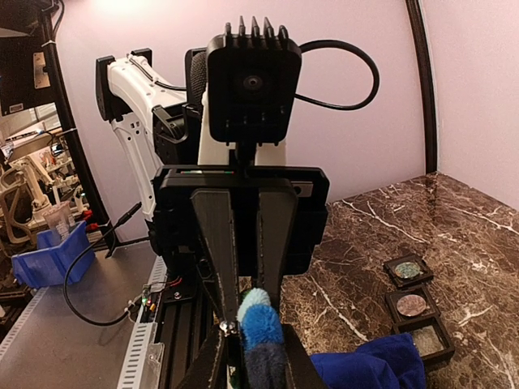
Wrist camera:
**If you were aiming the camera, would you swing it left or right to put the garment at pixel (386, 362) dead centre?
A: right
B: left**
A: right

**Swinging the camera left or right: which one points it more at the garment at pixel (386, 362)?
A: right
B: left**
A: right

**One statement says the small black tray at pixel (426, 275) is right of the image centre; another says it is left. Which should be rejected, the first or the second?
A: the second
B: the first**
A: the second

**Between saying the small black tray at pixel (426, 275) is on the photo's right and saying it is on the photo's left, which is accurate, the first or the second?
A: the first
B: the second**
A: the first

